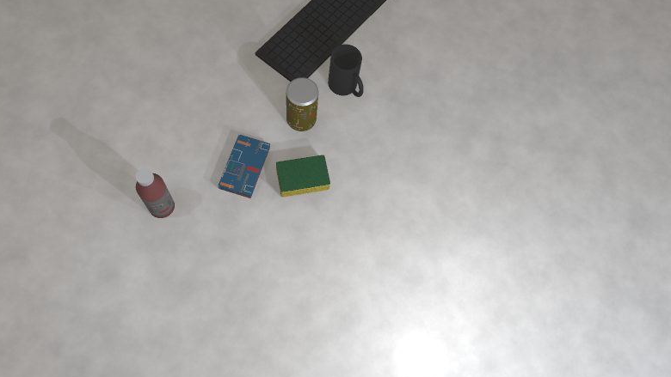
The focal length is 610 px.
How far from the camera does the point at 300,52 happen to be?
1.38 metres

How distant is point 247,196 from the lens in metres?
1.25

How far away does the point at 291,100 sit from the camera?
1.22 m

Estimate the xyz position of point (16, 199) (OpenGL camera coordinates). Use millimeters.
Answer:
(-645, -23, -1226)

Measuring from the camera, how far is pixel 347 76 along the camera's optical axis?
1.29m

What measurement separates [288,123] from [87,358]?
2.011 ft

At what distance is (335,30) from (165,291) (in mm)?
697

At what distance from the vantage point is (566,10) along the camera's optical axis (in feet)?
4.92

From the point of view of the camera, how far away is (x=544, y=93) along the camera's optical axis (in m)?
1.41

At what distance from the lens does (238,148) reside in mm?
1279

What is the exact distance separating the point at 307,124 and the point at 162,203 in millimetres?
346

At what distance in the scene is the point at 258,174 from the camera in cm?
126.7

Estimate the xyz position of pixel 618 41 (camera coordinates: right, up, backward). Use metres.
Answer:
(0.688, 0.358, -1.477)

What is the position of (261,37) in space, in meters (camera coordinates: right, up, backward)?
(-0.173, 0.352, -1.409)

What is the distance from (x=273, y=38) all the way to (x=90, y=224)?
22.55 inches

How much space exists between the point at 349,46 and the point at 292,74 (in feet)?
0.49

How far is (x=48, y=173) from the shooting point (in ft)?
4.10
